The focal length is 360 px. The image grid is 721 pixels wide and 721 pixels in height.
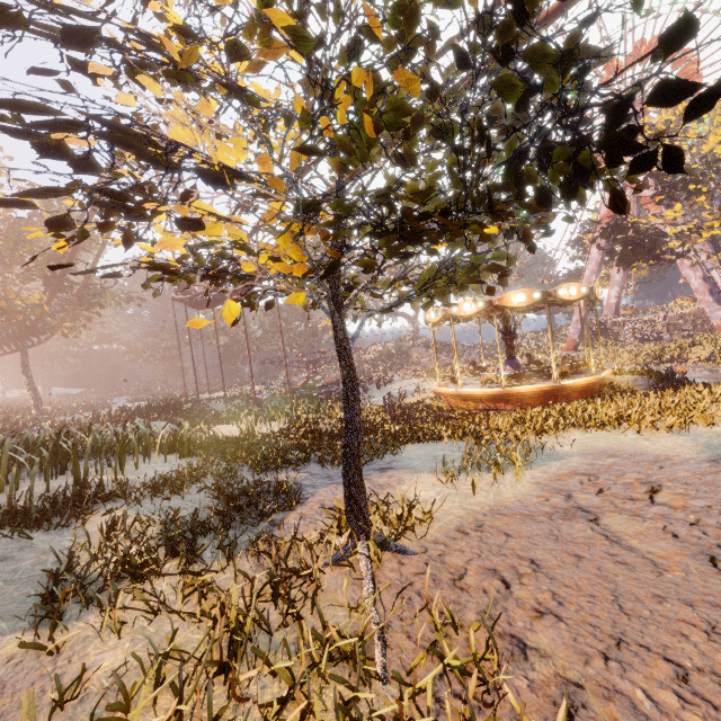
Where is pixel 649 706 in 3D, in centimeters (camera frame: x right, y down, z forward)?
(169, 203, 211)

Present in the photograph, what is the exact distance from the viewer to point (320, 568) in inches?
151

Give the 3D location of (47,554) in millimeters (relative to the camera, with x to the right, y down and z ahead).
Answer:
(-3642, 2264, 4199)

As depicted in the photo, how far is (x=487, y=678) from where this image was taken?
239 cm

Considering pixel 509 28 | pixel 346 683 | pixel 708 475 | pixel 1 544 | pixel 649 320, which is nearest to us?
pixel 509 28

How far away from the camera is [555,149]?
2.24m

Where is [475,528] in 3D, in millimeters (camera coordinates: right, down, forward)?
(1399, 2040, 4367)

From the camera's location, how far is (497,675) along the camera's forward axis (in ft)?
7.90

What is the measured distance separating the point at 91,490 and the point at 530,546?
20.7ft

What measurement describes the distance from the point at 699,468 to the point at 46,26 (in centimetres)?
794

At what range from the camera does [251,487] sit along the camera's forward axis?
6164mm

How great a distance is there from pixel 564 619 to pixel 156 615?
3.33m

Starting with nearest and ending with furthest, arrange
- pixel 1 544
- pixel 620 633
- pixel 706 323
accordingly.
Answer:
pixel 620 633 < pixel 1 544 < pixel 706 323

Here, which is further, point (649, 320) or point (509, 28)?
point (649, 320)

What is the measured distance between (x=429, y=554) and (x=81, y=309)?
3756cm

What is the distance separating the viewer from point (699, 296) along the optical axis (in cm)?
3531

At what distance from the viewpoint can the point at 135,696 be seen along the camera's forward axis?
2.34m

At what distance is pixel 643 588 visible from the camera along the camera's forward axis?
3062 mm

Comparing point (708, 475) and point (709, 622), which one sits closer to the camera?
point (709, 622)

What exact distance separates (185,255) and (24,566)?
12.6 feet

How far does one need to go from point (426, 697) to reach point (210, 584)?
2119 millimetres

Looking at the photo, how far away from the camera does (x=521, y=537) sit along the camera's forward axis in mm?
4059

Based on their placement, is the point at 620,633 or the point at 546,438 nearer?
the point at 620,633
